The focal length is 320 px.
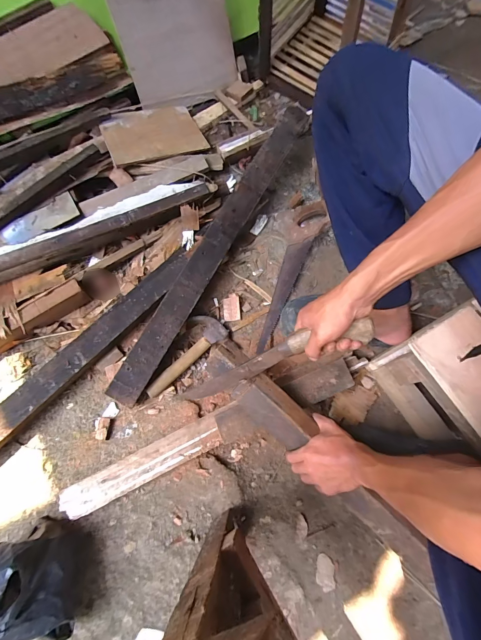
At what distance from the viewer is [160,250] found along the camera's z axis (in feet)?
2.55

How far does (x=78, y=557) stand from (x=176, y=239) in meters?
0.68

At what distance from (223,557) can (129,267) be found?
2.176 ft

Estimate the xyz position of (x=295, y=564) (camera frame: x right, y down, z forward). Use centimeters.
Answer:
(10.0, 44.5, 57.5)

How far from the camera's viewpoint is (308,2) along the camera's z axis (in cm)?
96.1

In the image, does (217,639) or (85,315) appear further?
(85,315)

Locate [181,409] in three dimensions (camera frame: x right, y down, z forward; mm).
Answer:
(-126, 191, 676)

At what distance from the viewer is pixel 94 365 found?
70.1 centimetres

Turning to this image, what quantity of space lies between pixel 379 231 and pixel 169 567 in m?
0.70

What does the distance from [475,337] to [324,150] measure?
1.158ft

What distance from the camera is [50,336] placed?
74.7cm

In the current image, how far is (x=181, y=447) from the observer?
610 mm

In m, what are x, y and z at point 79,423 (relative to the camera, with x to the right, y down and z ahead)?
(-0.342, 0.219, 0.669)

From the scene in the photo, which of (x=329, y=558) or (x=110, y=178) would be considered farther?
(x=110, y=178)

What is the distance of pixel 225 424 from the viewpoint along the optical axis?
0.59 metres

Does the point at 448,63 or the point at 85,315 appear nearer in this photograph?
the point at 85,315

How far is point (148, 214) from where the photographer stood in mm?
756

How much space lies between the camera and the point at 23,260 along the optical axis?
703 millimetres

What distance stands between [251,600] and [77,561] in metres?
0.41

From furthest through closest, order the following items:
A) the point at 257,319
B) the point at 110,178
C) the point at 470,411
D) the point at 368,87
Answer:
the point at 110,178, the point at 257,319, the point at 470,411, the point at 368,87

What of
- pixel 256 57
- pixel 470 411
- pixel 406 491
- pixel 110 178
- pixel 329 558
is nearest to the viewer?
pixel 406 491

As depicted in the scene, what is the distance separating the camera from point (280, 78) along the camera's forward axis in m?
0.98

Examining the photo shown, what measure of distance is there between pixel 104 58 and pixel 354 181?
2.565 ft
